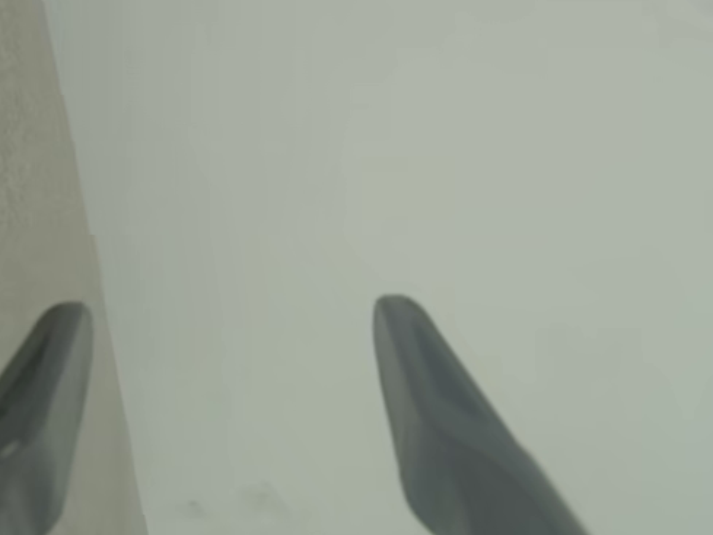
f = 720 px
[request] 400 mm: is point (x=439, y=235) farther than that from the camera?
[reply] yes
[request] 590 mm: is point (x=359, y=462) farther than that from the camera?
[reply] yes
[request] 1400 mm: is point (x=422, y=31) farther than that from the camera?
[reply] no
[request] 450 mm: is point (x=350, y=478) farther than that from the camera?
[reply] yes
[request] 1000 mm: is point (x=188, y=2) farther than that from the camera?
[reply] no
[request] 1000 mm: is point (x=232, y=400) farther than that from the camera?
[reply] no
